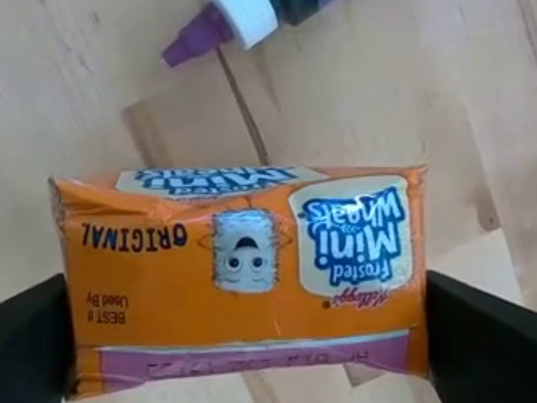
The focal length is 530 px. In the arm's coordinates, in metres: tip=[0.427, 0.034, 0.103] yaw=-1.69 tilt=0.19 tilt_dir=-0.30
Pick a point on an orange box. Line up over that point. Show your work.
Orange box: at (243, 281)
Going straight down, the gripper lands at: (259, 301)
Gap right in the image ≈ -0.005 m
Gap up in the image ≈ 0.010 m
Image right, in the arm's axes = (cos(yaw), sin(yaw)) = (cos(-1.69), sin(-1.69)) = (-0.119, -0.993)
Image up, in the arm's axes = (-sin(yaw), cos(yaw)) = (0.993, -0.119)
Move = gap right × image right + gap up × image up = -0.005 × (-0.119, -0.993) + 0.010 × (0.993, -0.119) = (0.011, 0.004) m
Goal = tip + move = (0.427, 0.034) + (0.011, 0.004) = (0.438, 0.038) m
Distance to move = √(0.011² + 0.004²) = 0.012 m
Lined up before moving (within 0.02 m)? 0.012 < 0.02, so yes
